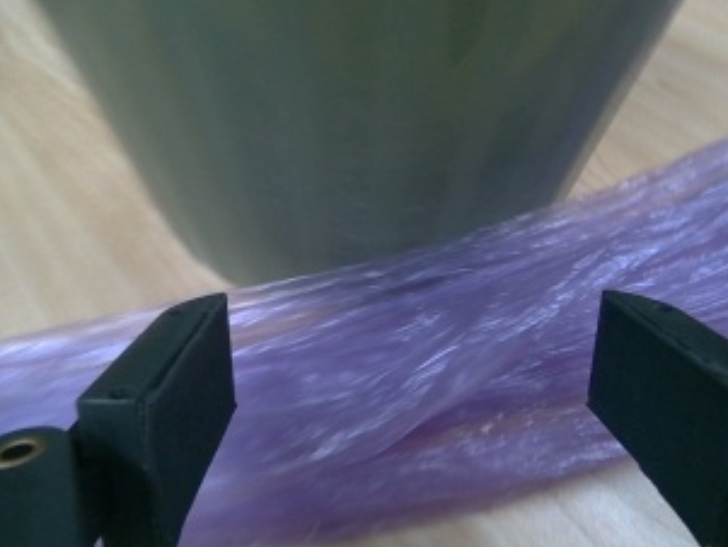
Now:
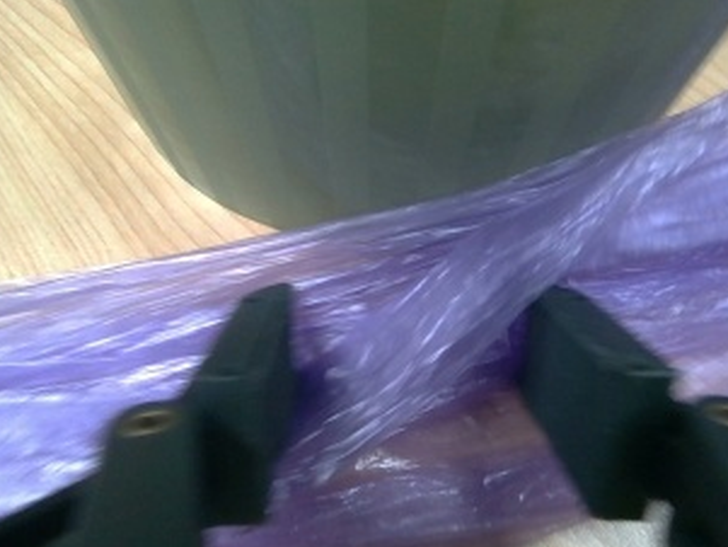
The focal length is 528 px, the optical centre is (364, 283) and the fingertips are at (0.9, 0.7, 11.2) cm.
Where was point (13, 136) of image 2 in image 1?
[59, 223]
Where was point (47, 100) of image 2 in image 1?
[85, 193]
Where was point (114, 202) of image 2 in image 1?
[139, 276]
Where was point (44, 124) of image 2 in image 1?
[83, 213]
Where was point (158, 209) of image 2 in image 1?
[173, 281]
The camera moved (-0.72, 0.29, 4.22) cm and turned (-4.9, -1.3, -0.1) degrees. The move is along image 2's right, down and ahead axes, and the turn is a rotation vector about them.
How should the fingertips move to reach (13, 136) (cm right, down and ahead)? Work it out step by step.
In image 1: (59, 223)
Lens distortion: small
With the camera's turn undone = (59, 223) rotated by (4.9, 1.3, 0.1) degrees = (71, 177)
Parallax in x = 71 - 13 = 58 px
Pixels from centre = 71 - 364 = -293 px
Depth = (focal length * move right - pixels from centre * move ahead) / parallax = (528 * (-0.72) - (-293) * 4.22) / 58 = (-380.16 - (-1236.46)) / 58 = 856.3 / 58 = 14.8 cm
Right of the camera = (x - centre x) * depth / focal length = (13 - 364) * 14.8 / 528 = -9.8 cm
Down from the camera = (y - centre y) * depth / focal length = (136 - 283) * 14.8 / 528 = -4.1 cm
From the fingertips = (right, down, depth) - fingertips = (-9.8, -4.1, 14.8) - (0.9, 0.7, 11.2) = (-10.7, -4.8, 3.6) cm
Between the fingers? no
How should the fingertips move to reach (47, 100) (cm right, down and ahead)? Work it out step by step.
In image 1: (85, 193)
Lens distortion: small
With the camera's turn undone = (85, 193) rotated by (4.9, 1.3, 0.1) degrees = (95, 147)
Parallax in x = 95 - 47 = 48 px
Pixels from centre = 95 - 364 = -269 px
Depth = (focal length * move right - pixels from centre * move ahead) / parallax = (528 * (-0.72) - (-269) * 4.22) / 48 = (-380.16 - (-1135.18)) / 48 = 755.02 / 48 = 15.7 cm
Right of the camera = (x - centre x) * depth / focal length = (47 - 364) * 15.7 / 528 = -9.4 cm
Down from the camera = (y - centre y) * depth / focal length = (100 - 283) * 15.7 / 528 = -5.4 cm
From the fingertips = (right, down, depth) - fingertips = (-9.4, -5.4, 15.7) - (0.9, 0.7, 11.2) = (-10.3, -6.1, 4.5) cm
Between the fingers? no
